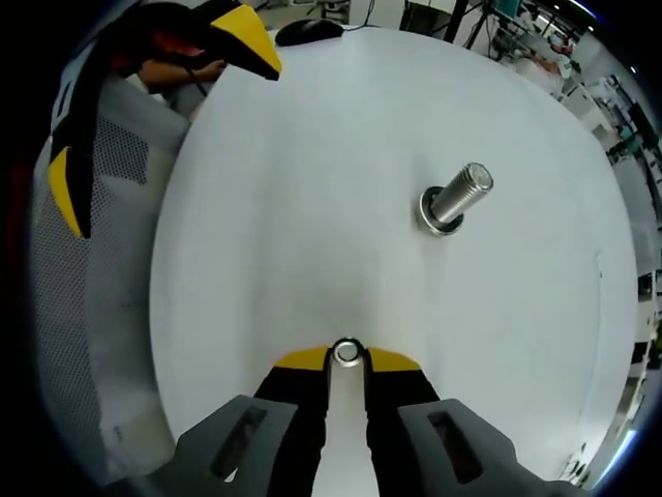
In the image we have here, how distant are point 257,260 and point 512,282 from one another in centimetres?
21.1

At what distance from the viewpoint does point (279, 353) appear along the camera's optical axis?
5.33 inches

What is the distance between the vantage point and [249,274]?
5.76 inches

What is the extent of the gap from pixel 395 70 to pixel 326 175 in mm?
194

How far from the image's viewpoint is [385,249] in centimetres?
15.1

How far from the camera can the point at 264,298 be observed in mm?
143

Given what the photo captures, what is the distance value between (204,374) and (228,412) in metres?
0.118

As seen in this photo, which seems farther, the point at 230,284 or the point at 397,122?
the point at 397,122

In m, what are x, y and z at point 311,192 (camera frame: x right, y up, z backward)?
(-0.020, 0.046, -0.160)

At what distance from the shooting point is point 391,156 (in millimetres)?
168

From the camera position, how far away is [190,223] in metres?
0.155

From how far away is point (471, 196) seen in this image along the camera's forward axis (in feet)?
0.330

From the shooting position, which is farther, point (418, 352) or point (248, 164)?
point (248, 164)

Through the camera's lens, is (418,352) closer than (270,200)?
Yes

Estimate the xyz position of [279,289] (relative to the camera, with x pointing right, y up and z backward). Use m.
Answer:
(-0.040, -0.025, -0.145)

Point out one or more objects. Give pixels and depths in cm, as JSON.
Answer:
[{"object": "small washer", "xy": [348, 351], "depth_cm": 12.5}]

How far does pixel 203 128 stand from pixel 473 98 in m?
0.336

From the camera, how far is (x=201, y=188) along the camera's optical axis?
161 mm
